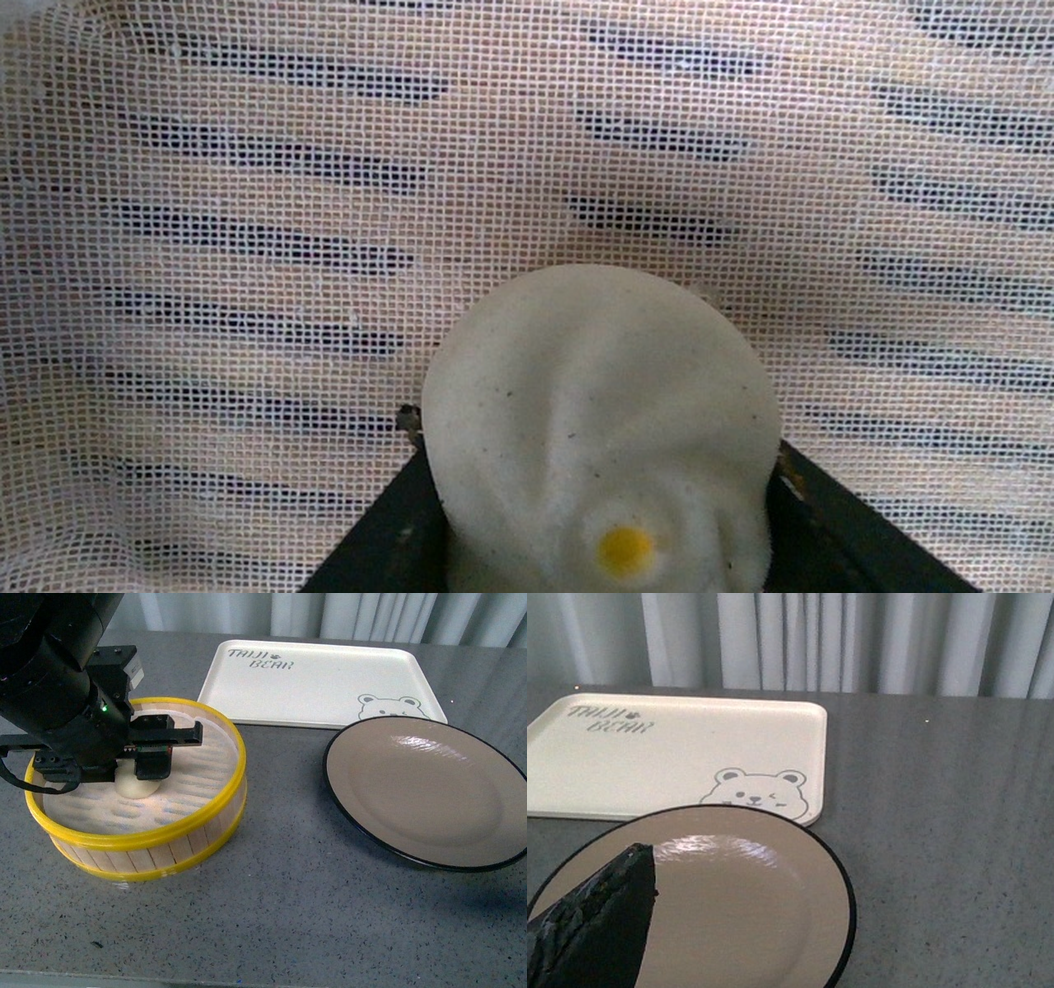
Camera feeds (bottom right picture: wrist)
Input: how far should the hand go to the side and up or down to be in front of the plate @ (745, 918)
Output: 5.4 cm to the left, 22.6 cm down
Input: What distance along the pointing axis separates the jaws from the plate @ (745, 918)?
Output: 18.2 cm
